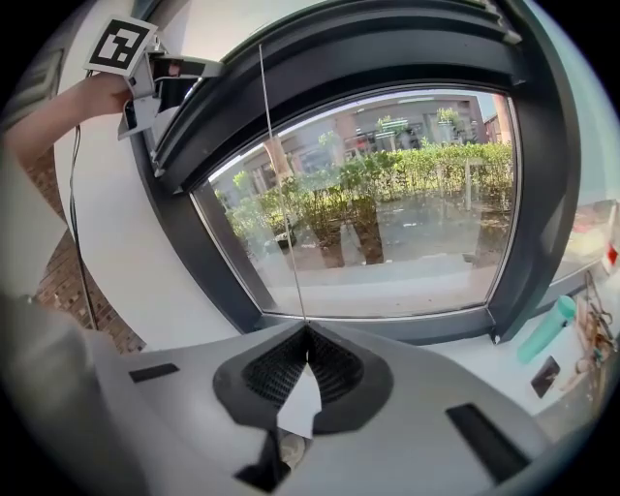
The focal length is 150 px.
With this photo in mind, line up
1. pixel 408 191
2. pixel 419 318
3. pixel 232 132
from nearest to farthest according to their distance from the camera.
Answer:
pixel 232 132
pixel 408 191
pixel 419 318

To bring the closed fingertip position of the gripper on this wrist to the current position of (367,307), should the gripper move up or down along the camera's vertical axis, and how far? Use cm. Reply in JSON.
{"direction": "down", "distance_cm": 14.1}

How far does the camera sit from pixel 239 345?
6.7 cm

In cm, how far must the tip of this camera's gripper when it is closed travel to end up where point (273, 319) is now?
52.2

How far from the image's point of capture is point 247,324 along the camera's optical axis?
53.5cm

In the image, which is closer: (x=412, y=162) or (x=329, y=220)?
(x=412, y=162)

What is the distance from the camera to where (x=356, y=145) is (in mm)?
258

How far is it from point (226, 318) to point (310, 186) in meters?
0.536

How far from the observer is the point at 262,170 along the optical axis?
0.342m

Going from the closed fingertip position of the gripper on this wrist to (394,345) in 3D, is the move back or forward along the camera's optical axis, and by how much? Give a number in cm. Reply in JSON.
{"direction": "back", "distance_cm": 4.3}

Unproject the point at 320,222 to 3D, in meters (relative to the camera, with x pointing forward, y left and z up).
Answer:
(0.393, -0.029, 0.077)

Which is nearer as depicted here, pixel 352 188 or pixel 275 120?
pixel 275 120

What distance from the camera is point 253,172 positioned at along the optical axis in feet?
1.156

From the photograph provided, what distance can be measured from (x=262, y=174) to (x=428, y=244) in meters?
0.473

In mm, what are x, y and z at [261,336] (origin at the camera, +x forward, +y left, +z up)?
(79, 29, -52)

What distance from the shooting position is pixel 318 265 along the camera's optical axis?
48.0 centimetres

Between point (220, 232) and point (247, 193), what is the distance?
0.182 m

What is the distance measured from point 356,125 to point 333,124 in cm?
4.5

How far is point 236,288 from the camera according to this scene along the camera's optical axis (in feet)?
1.697

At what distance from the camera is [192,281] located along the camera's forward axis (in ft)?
1.295

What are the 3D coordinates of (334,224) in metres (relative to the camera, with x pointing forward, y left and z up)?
(0.384, -0.067, 0.070)

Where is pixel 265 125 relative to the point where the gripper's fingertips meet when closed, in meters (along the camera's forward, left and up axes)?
(0.107, 0.072, 0.280)

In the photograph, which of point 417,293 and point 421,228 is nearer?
point 421,228

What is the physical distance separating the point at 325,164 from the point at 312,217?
0.142 metres

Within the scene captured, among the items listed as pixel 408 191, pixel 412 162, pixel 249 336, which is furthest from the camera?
pixel 408 191

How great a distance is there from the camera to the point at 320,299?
0.544 metres

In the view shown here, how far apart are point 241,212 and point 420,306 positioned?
65.3 cm
